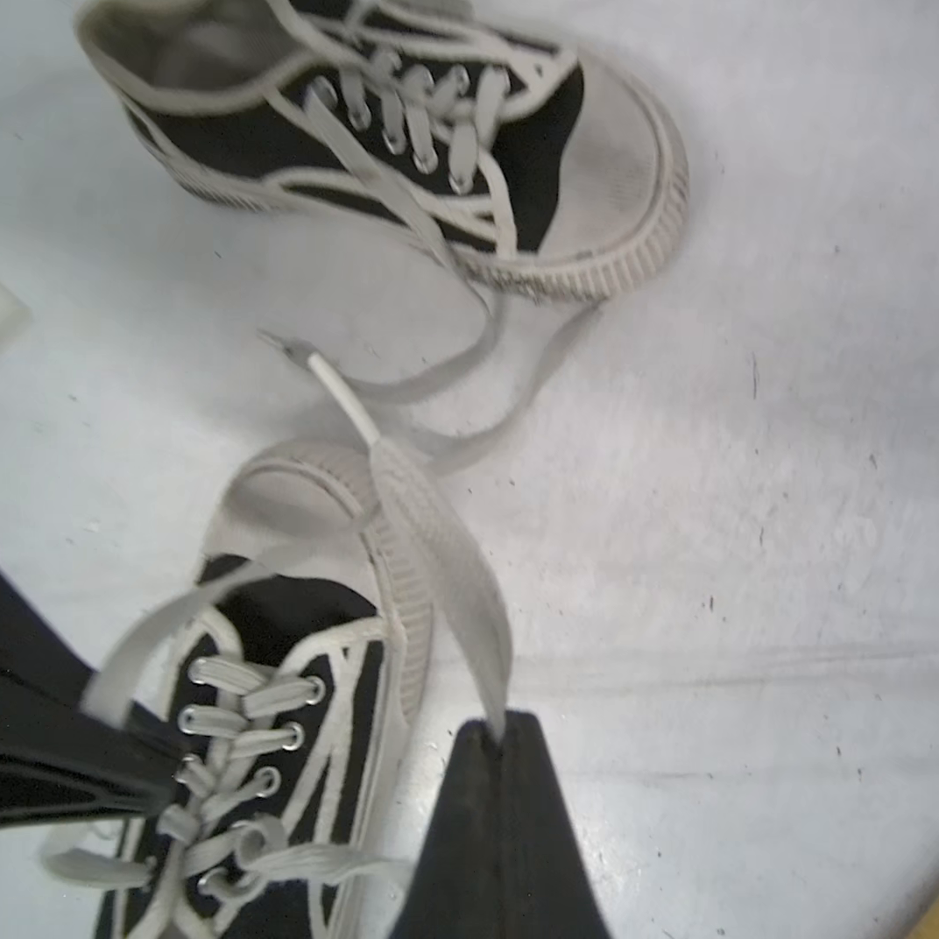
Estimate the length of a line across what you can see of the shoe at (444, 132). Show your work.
Physical size ≈ 23.0 cm
Edges: (78, 18), (685, 208)
Apparent size = √((685 − 78)² + (208 − 18)²) = 636 px
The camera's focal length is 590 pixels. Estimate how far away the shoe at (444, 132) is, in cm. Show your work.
Depth = focal length × physical size ÷ apparent size = 590 × 23.0 ÷ 636 = 21.3 cm
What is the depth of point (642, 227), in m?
0.217
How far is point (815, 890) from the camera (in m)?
0.217
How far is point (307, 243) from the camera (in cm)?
28.0
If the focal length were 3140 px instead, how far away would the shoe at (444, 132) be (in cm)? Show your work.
Depth = focal length × physical size ÷ apparent size = 3140 × 23.0 ÷ 636 = 113.6 cm
